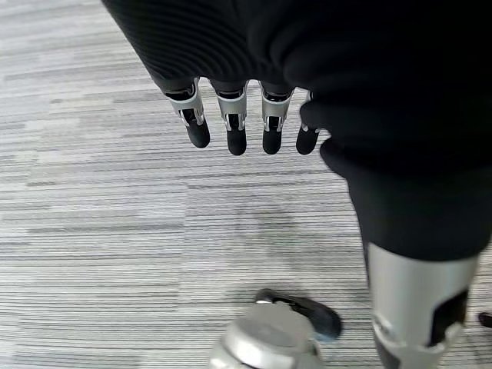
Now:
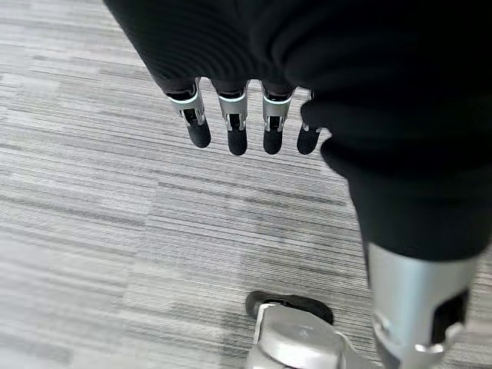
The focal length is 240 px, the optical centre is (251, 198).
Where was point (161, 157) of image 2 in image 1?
[186, 164]
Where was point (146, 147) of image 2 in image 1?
[170, 157]
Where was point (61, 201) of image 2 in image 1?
[103, 221]
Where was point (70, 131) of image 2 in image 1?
[98, 158]
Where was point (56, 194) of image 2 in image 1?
[97, 216]
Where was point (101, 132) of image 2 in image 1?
[126, 153]
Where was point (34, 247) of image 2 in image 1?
[86, 267]
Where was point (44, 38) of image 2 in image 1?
[57, 83]
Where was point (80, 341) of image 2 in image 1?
[146, 346]
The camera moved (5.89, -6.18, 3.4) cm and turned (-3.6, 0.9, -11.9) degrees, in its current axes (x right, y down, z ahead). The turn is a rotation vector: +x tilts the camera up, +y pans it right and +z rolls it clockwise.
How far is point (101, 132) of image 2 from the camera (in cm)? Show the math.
In image 1: (126, 153)
Lens distortion: small
Without the rotation = (126, 153) rotated by (3.6, -0.9, 11.9) degrees = (133, 111)
Parallax in x = 133 - 101 = 32 px
Pixels from centre = 133 - 251 = -118 px
Depth = (focal length * move right - pixels from centre * move ahead) / parallax = (240 * 5.89 - (-118) * 3.4) / 32 = (1413.6 - (-401.2)) / 32 = 1814.8 / 32 = 56.7 cm
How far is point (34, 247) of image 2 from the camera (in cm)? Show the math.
In image 1: (86, 267)
Lens distortion: small
Without the rotation = (86, 267) rotated by (3.6, -0.9, 11.9) degrees = (73, 216)
Parallax in x = 73 - 34 = 39 px
Pixels from centre = 73 - 251 = -178 px
Depth = (focal length * move right - pixels from centre * move ahead) / parallax = (240 * 5.89 - (-178) * 3.4) / 39 = (1413.6 - (-605.2)) / 39 = 2018.8 / 39 = 51.8 cm
